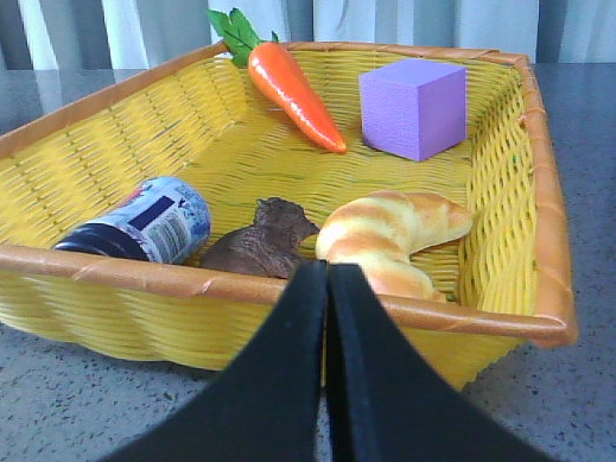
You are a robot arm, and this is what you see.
If the arm must approach the brown lump-shaped toy located at (262, 248) from the side without crossing over the purple cube located at (413, 96) in the image, should it come from the right or left? left
If the robot pushed the small jar located at (162, 223) sideways toward the brown lump-shaped toy located at (262, 248), would it push to the right or left, as seen by the camera? right
If the photo were rotated 90 degrees clockwise, would the small jar located at (162, 223) appear below or above the toy carrot located at (278, 76)? above
Which of the croissant located at (373, 233) or the purple cube located at (413, 96) has the larger y coordinate if y increases upward in the image? the purple cube
